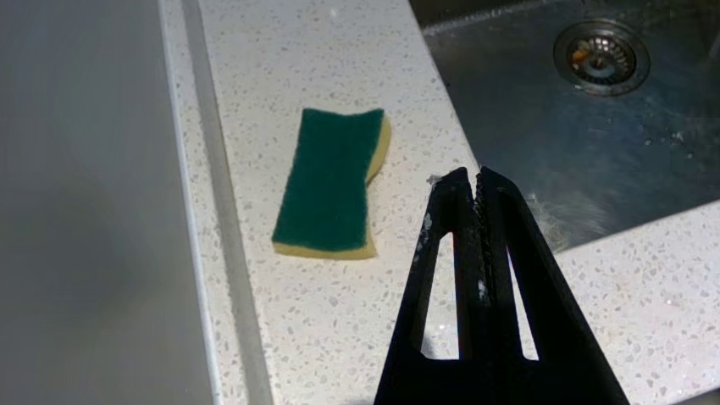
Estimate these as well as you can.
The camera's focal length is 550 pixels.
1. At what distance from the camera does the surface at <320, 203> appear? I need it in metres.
0.363
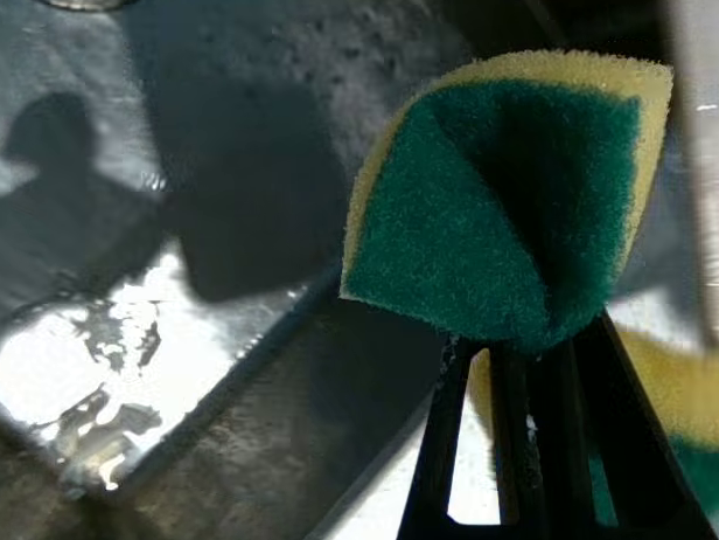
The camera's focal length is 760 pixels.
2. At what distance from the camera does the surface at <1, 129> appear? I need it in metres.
0.471
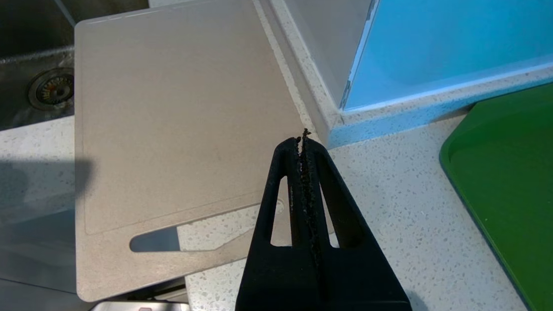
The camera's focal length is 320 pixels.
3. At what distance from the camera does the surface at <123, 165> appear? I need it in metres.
0.329
